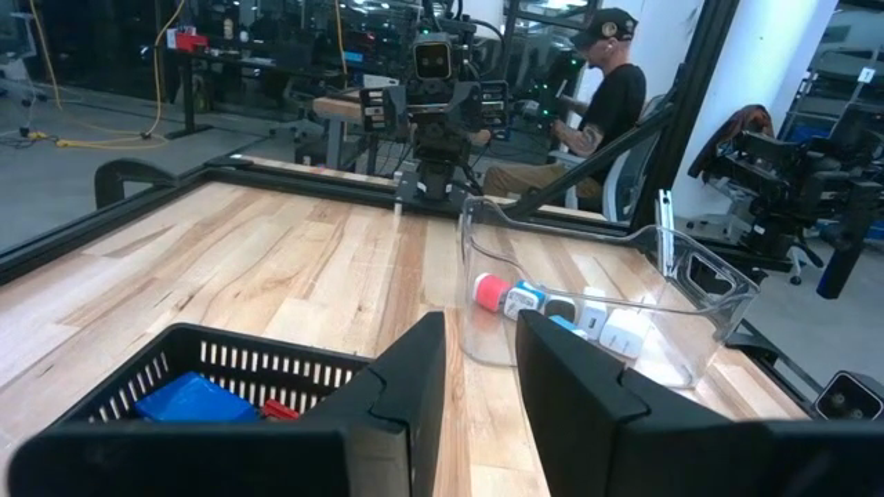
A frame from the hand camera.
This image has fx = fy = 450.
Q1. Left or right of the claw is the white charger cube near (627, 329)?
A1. right

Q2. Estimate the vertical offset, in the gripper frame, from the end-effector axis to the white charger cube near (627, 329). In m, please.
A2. 0.146 m down

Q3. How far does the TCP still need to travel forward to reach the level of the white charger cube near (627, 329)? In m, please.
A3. 0.259 m

